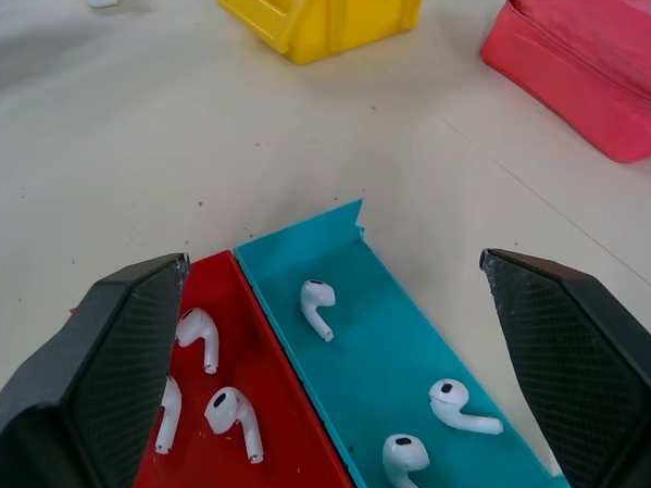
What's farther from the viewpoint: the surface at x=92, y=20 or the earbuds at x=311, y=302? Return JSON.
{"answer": "surface at x=92, y=20"}
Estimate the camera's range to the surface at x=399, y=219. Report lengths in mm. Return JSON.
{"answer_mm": 270}
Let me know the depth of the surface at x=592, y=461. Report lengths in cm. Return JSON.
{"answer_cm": 6.7}
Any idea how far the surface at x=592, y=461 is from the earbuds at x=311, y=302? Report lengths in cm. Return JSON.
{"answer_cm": 14.7}
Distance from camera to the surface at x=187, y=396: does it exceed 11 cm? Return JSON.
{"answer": true}
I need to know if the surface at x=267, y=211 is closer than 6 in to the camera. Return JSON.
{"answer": false}
